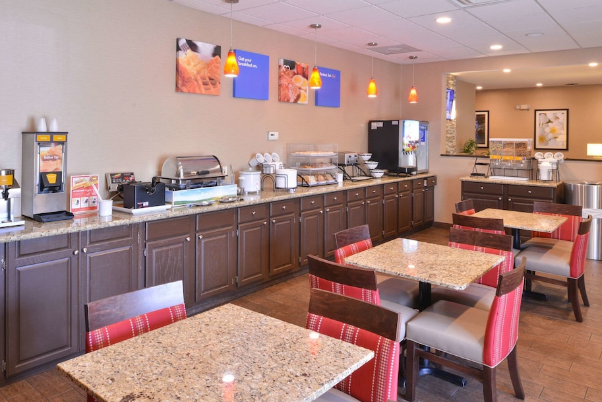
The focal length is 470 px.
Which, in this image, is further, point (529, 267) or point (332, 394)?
point (529, 267)

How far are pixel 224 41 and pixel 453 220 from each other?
290 cm

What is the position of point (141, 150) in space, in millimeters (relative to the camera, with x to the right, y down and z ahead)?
(-1425, -453, 4253)

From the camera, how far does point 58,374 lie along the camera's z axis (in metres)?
3.09

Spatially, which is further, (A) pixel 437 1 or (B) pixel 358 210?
(B) pixel 358 210

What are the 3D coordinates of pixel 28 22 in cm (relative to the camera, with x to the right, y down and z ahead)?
(-196, -128, 345)

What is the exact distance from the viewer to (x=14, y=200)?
3352mm

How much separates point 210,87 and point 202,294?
81.4 inches

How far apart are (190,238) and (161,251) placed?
11.2 inches

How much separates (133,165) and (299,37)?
2.78m

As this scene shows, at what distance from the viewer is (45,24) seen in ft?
11.6

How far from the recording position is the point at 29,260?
2953 mm

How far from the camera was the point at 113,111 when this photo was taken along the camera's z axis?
401 cm

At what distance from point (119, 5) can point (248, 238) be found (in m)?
2.28

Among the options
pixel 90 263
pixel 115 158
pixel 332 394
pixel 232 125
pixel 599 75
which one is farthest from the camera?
pixel 599 75

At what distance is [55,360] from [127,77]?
2.33 metres

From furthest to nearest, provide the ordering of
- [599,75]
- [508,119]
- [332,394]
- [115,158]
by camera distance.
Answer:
[508,119] → [599,75] → [115,158] → [332,394]

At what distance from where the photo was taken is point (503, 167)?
6.99 m

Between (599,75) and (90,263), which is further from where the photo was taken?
(599,75)

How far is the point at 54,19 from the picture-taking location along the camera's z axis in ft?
11.8

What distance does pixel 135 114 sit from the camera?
418cm

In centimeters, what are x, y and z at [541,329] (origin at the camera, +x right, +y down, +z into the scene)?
(195, 104, 382)

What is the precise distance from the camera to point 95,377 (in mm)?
1505
